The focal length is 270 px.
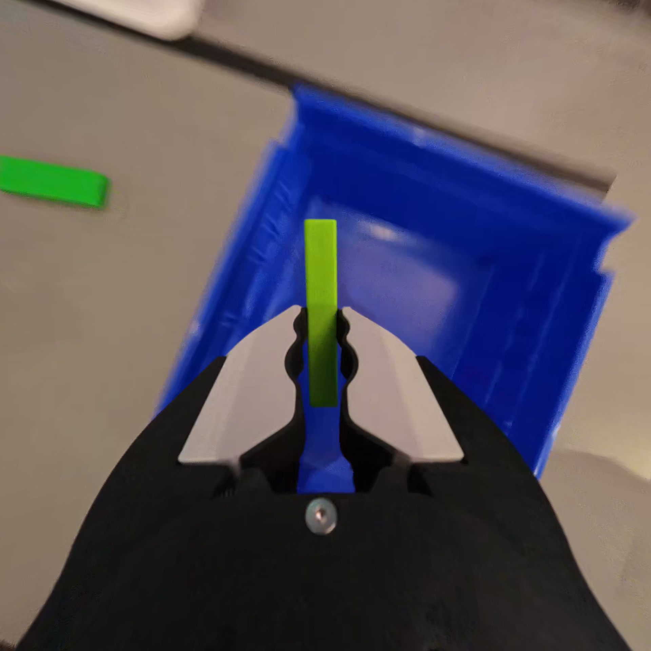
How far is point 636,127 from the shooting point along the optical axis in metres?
0.267

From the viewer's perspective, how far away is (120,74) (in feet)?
0.854

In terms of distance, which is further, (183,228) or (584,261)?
(183,228)

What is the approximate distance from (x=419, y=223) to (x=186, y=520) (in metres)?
0.249

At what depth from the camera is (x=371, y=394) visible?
0.265 ft

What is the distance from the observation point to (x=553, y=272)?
0.193 metres

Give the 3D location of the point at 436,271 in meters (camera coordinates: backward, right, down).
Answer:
(-0.258, 0.105, -0.051)

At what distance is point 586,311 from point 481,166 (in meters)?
0.106

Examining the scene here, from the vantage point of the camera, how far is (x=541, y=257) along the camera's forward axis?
0.209m

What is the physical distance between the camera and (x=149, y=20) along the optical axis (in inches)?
10.15

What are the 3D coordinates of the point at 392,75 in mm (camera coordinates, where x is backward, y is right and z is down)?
(-266, 65, -243)

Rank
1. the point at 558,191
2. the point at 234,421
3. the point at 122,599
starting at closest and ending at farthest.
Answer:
the point at 122,599, the point at 234,421, the point at 558,191

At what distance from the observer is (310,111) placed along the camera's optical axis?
167 mm

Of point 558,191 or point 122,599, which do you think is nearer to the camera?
point 122,599

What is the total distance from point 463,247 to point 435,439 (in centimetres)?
22.6

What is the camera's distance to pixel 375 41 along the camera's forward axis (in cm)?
26.6

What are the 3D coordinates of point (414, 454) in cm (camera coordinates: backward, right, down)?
(-6.5, 2.1, 3.1)

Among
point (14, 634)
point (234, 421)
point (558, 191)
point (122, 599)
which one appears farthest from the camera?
point (14, 634)

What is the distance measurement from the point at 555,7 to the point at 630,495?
48.0cm

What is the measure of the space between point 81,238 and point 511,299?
38.6 cm

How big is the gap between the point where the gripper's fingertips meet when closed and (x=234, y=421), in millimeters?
83

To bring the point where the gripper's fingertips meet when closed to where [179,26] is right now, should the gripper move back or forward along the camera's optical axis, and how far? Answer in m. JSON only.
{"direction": "forward", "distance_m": 0.114}

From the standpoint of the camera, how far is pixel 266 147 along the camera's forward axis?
0.858 feet

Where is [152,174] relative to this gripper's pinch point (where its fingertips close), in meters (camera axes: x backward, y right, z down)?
(-0.114, -0.163, -0.137)

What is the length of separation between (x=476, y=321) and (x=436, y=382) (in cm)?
20.2

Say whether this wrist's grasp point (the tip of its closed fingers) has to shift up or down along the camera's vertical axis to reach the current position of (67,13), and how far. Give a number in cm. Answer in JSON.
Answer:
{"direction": "up", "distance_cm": 29.1}
